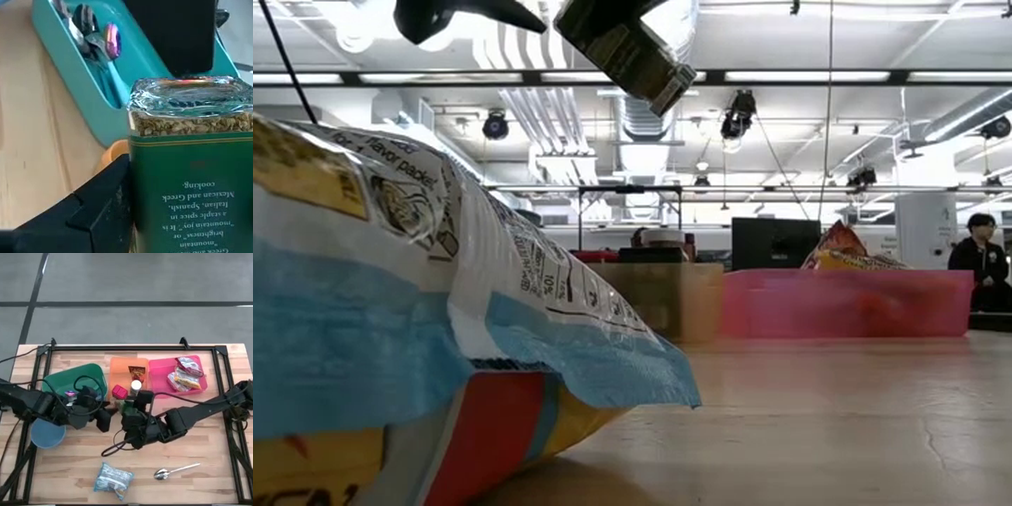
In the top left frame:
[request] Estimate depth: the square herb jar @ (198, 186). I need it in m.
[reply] 0.084 m
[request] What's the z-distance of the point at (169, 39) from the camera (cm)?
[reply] 7.5 cm
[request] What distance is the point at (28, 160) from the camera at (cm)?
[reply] 33.4 cm
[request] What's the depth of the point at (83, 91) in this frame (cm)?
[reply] 35.2 cm
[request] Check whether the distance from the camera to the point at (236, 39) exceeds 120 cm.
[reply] yes
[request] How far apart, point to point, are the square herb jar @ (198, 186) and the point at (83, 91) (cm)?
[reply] 28.3 cm
